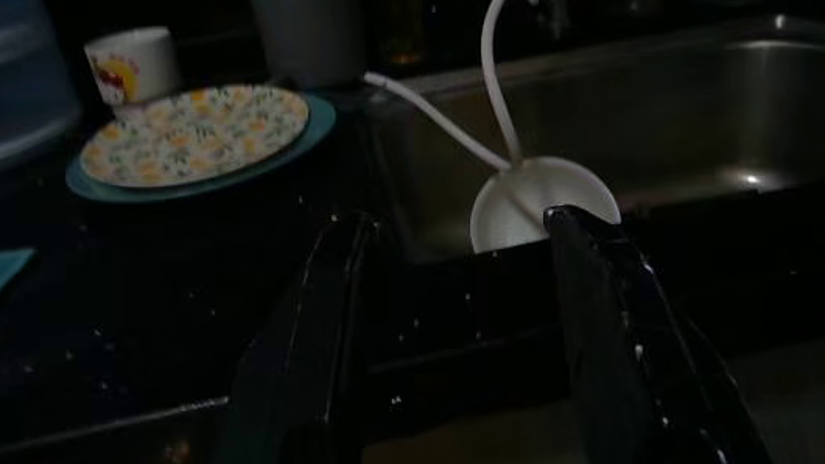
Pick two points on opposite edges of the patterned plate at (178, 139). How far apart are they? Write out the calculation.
Physical size ≈ 18.1 cm
Opposite edges: (81, 164), (306, 108)
Size in pixels = sqrt((306 - 81)^2 + (164 - 108)^2) = 232 px
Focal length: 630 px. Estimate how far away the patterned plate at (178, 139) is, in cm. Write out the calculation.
Depth = focal length * physical size / size in pixels = 630 * 18.1 / 232 = 49.2 cm
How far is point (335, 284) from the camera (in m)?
0.084
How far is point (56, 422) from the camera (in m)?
0.257
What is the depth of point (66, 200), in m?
0.473
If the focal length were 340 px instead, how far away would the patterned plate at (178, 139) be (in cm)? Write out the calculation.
Depth = focal length * physical size / size in pixels = 340 * 18.1 / 232 = 26.5 cm
